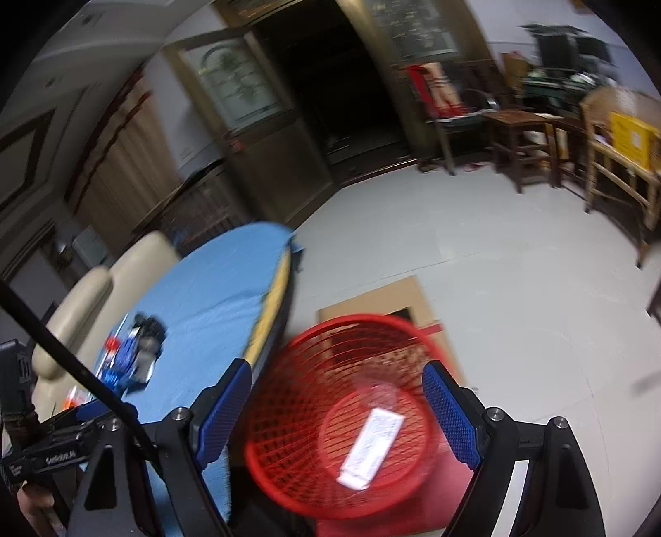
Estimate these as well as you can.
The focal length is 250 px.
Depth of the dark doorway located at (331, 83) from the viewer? 2667 mm
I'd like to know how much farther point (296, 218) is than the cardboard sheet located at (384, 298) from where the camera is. 1657 mm
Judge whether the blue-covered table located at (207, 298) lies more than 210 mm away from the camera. yes
